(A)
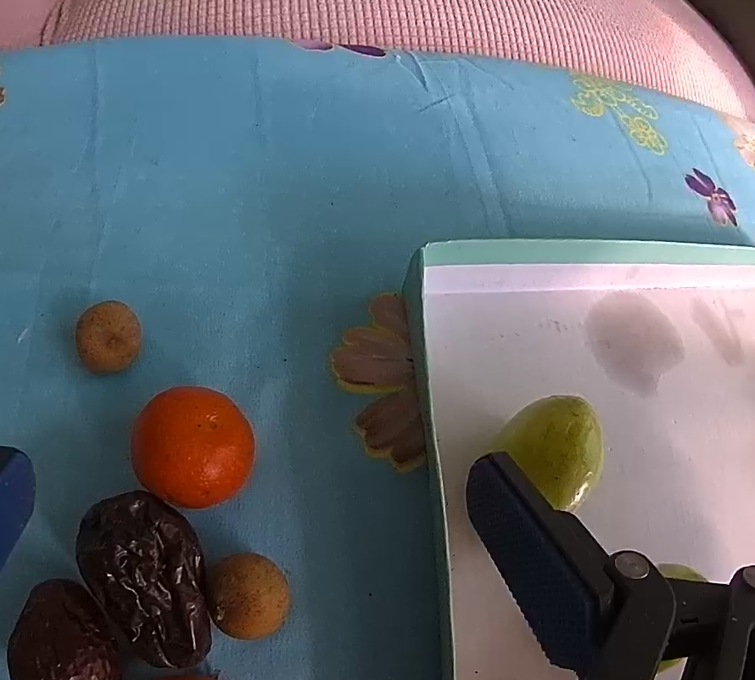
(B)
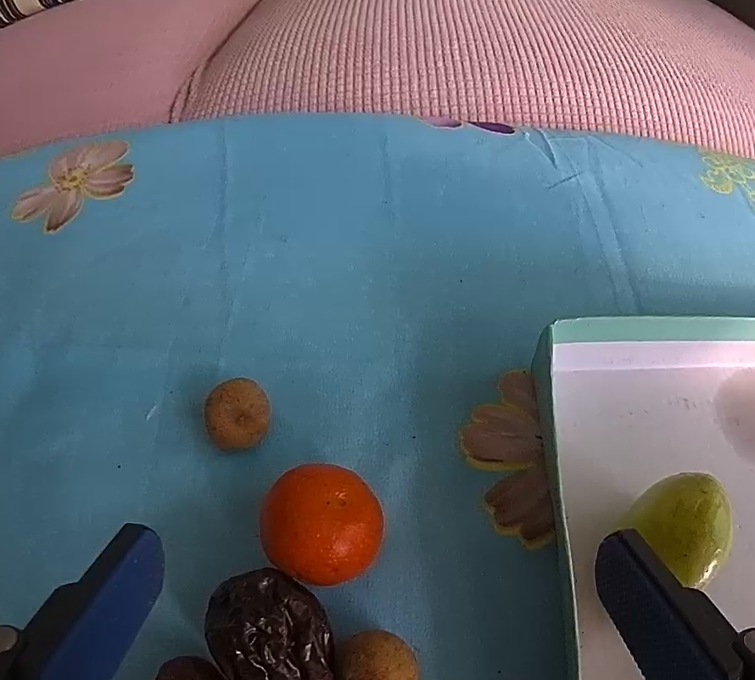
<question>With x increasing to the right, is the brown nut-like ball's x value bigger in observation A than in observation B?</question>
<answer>No.</answer>
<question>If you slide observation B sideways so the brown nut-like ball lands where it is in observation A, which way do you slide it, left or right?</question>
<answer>Left.</answer>
